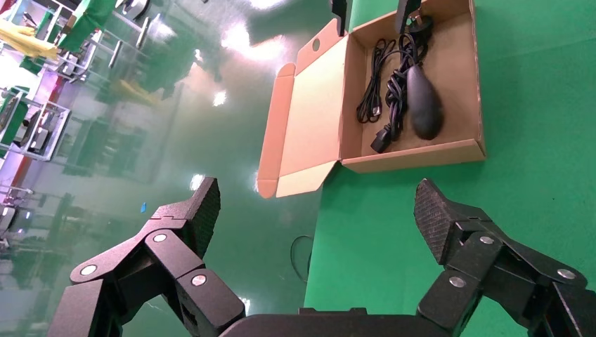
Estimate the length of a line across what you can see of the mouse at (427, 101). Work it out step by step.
Actual size: about 4.3 cm
Edges: (407, 104), (440, 100)
Apparent size = sqrt((440 - 407)^2 + (104 - 100)^2) = 33 px
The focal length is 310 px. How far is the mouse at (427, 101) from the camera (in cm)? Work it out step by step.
Distance from the camera = focal length * actual size / apparent size = 310 * 4.3 / 33 = 40.4 cm
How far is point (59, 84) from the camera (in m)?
4.324
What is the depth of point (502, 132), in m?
0.374
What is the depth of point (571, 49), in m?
0.355
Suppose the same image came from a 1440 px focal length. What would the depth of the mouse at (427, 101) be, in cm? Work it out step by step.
Distance from the camera = focal length * actual size / apparent size = 1440 * 4.3 / 33 = 187.6 cm
